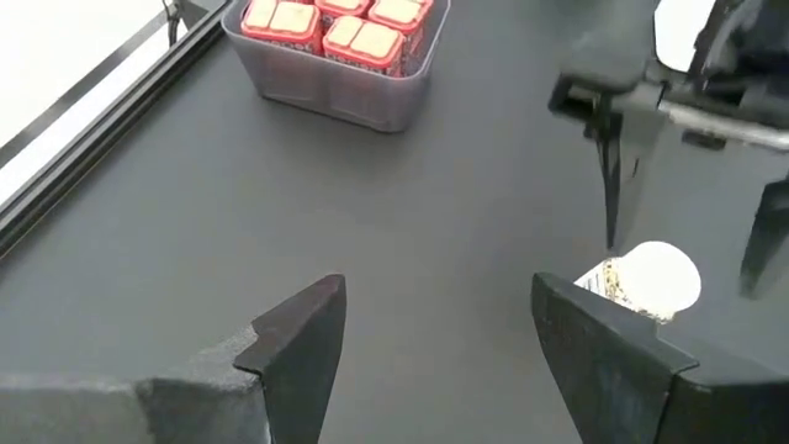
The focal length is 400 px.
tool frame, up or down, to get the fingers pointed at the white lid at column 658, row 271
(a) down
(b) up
a
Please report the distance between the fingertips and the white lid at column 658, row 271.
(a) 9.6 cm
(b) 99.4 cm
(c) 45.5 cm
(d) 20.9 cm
d
